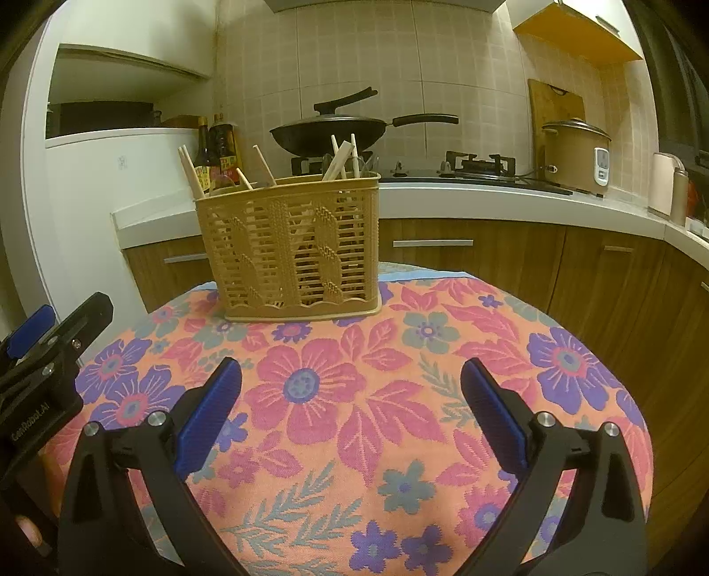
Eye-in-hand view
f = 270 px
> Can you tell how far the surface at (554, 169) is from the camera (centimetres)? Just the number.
65.9
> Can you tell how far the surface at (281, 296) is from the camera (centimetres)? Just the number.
28.3
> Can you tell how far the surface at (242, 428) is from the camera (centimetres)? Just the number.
17.4
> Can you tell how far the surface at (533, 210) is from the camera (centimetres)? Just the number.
40.4
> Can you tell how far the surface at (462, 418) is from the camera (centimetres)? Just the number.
17.3
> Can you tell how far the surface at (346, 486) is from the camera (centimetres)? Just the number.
13.5
